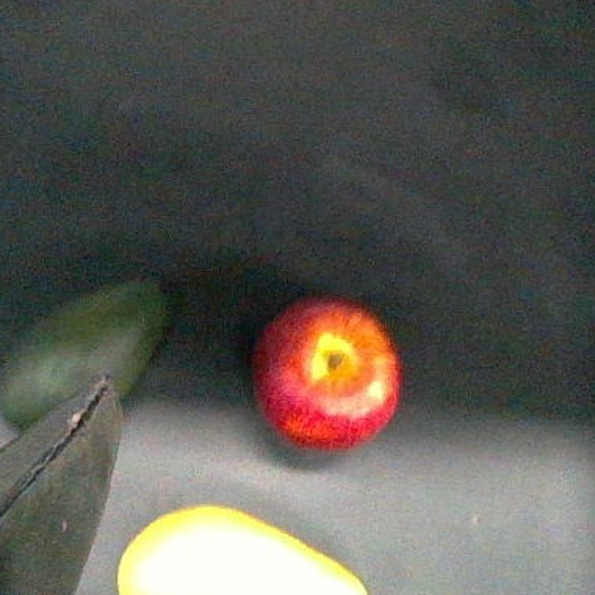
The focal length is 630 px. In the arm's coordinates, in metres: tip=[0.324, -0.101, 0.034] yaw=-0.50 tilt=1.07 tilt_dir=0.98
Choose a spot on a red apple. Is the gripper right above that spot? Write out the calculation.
Red apple: at (324, 356)
Spot straight below the gripper: (236, 542)
Gap right in the image ≈ 0.038 m
Gap up in the image ≈ 0.089 m
Image right, in the arm's axes = (cos(yaw), sin(yaw)) = (cos(-0.50), sin(-0.50)) = (0.878, -0.479)
Image up, in the arm's axes = (-sin(yaw), cos(yaw)) = (0.479, 0.878)
Move = gap right × image right + gap up × image up = 0.038 × (0.878, -0.479) + 0.089 × (0.479, 0.878) = (0.076, 0.060) m
New position = tip + move = (0.324, -0.101) + (0.076, 0.060) = (0.400, -0.041) m
Length of the move = √(0.076² + 0.060²) = 0.097 m
Lined up (within 0.02 m)? 0.097 ≥ 0.02, so no
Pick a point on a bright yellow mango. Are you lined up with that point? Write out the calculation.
Bright yellow mango: at (207, 562)
Spot straight below the gripper: (236, 542)
Gap right in the image ≈ -0.012 m
Gap up in the image ≈ -0.009 m
Image right, in the arm's axes = (cos(yaw), sin(yaw)) = (cos(-0.50), sin(-0.50)) = (0.878, -0.479)
Image up, in the arm's axes = (-sin(yaw), cos(yaw)) = (0.479, 0.878)
Move = gap right × image right + gap up × image up = -0.012 × (0.878, -0.479) + (-0.009) × (0.479, 0.878) = (-0.015, -0.002) m
New position = tip + move = (0.324, -0.101) + (-0.015, -0.002) = (0.309, -0.103) m
Length of the move = √((-0.015)² + (-0.002)²) = 0.015 m
Lined up (within 0.02 m)? 0.015 < 0.02, so yes
